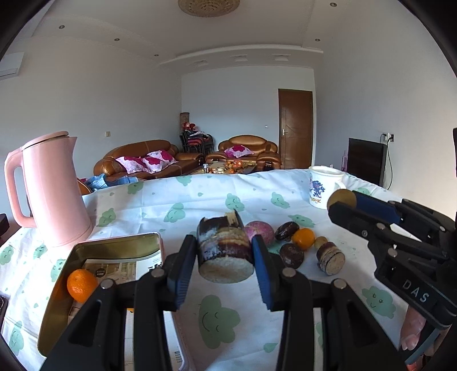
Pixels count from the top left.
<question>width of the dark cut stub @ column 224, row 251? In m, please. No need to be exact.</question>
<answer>0.03m.</answer>
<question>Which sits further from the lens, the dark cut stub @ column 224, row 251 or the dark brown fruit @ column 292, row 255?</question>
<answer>The dark brown fruit.</answer>
